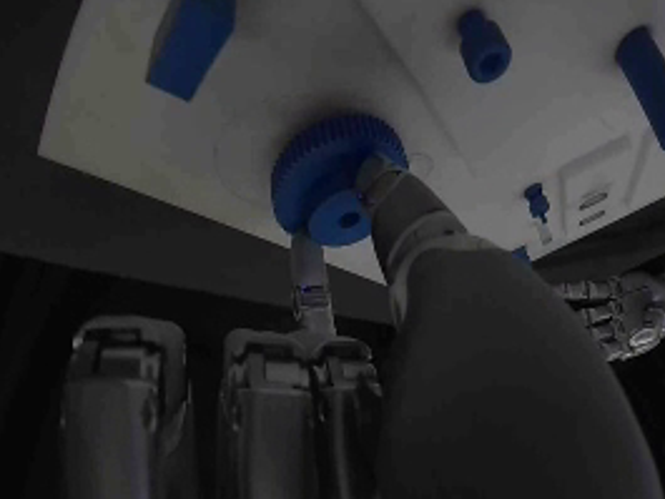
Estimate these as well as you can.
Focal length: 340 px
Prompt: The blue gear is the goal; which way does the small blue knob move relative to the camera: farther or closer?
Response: farther

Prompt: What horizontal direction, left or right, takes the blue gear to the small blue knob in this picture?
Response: right

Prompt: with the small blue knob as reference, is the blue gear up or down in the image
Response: down

